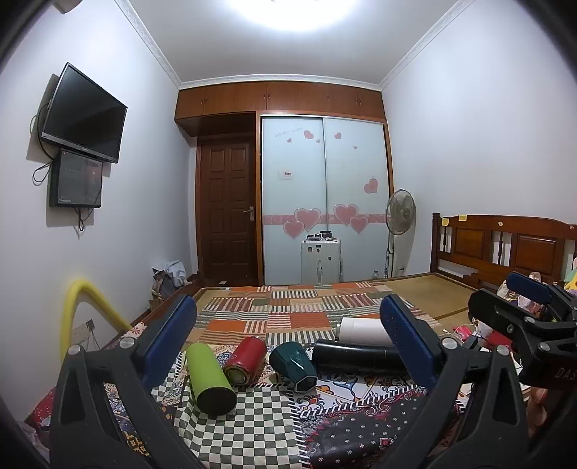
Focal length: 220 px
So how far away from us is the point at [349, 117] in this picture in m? Approx. 2.28 m
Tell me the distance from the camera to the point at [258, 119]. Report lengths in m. Approx. 2.21 m
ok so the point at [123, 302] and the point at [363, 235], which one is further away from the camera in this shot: The point at [363, 235]
